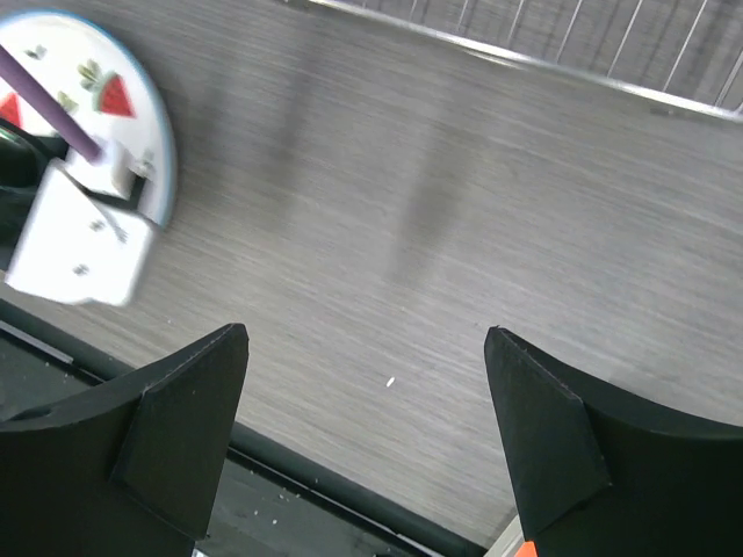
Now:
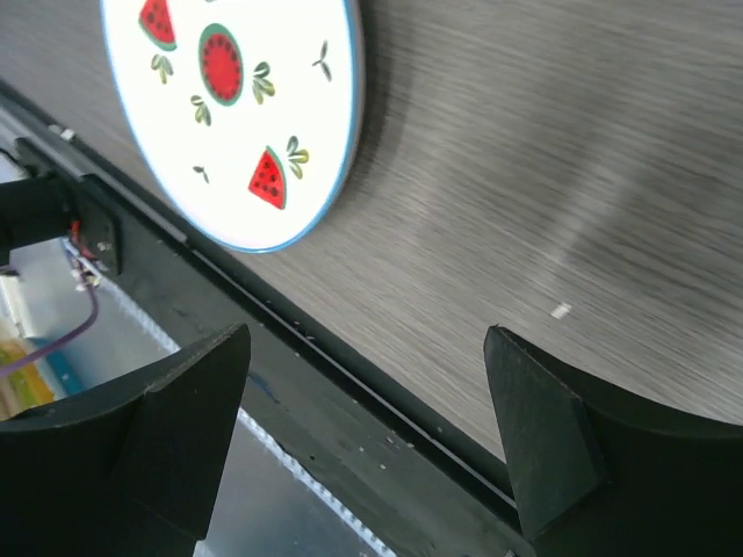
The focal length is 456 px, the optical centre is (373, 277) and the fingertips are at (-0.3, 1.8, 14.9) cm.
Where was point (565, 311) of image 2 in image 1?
[392, 382]
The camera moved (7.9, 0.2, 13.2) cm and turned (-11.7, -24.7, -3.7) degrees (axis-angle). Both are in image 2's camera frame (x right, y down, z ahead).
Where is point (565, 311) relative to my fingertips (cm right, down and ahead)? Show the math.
In image 1: (392, 382)
Lens distortion: small, but the parallax is too slight for a reliable depth
Depth by eye ≈ 18.7 cm
Right of the camera = (x - centre x) · depth / focal length = (565 - 373) · 18.7 / 456 = 7.9 cm
Down from the camera = (y - centre y) · depth / focal length = (311 - 277) · 18.7 / 456 = 1.4 cm
From the fingertips = (right, down, depth) - fingertips = (7.9, 1.4, 18.7) - (-0.3, 1.8, 14.9) = (8.2, -0.4, 3.8) cm
Between the fingers? no
